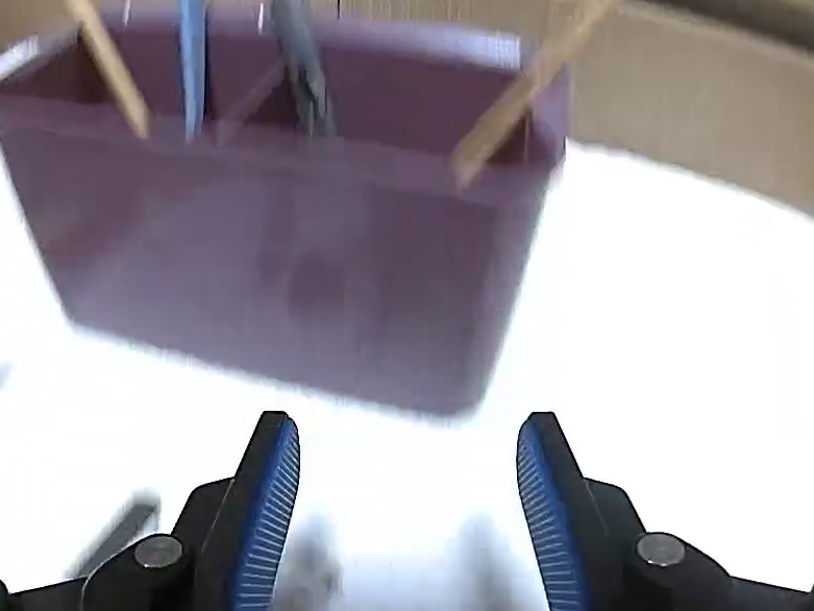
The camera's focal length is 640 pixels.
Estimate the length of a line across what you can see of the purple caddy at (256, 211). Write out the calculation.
Physical size ≈ 11.5 cm
Edges: (227, 370), (286, 55)
Size in pixels = √((286 − 227)² + (370 − 55)²) = 320 px
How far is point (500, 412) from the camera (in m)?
0.225
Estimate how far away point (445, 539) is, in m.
0.189
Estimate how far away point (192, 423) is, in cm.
21.4
